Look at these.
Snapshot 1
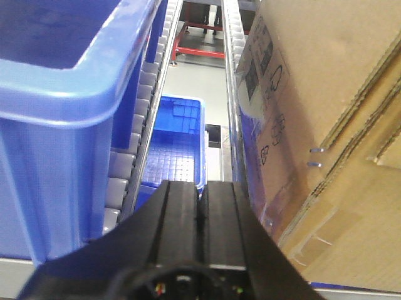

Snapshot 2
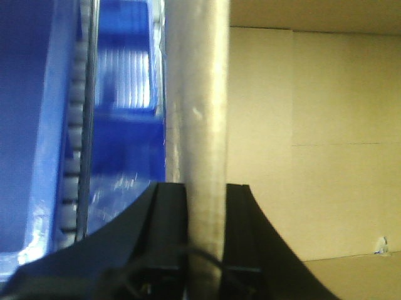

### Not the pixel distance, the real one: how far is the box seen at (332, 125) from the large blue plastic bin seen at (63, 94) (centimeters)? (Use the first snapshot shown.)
About 12.9 centimeters, straight-line.

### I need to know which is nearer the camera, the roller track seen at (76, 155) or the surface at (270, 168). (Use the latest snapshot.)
The surface at (270, 168) is in front.

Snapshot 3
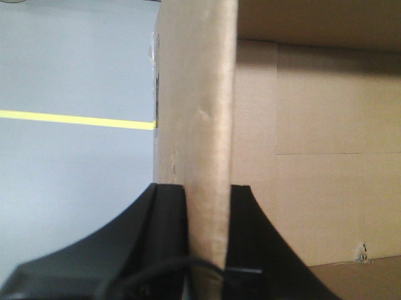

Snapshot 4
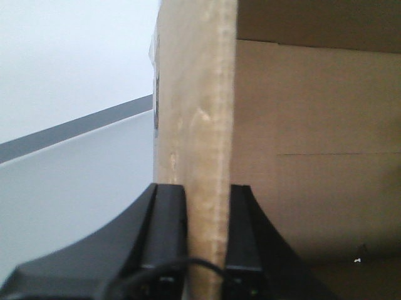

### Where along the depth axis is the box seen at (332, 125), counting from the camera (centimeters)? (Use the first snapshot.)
Close to 16.2 centimeters.

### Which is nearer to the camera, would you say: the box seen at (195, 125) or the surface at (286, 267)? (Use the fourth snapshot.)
The surface at (286, 267).

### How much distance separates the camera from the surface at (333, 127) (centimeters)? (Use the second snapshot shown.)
The surface at (333, 127) sits about 36.0 centimeters away.

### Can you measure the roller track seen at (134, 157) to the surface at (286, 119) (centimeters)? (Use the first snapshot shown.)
approx 18.4 centimeters

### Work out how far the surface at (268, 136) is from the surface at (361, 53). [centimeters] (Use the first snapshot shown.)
Roughly 12.7 centimeters.

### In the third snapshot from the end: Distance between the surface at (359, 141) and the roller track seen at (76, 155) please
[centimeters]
Just about 36.4 centimeters.

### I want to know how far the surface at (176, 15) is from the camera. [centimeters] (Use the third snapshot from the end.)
That's 12.9 centimeters.

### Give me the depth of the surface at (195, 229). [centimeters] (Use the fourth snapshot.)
The camera is 8.6 centimeters from the surface at (195, 229).

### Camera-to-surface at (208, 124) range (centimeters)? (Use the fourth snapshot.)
8.4 centimeters from the camera.

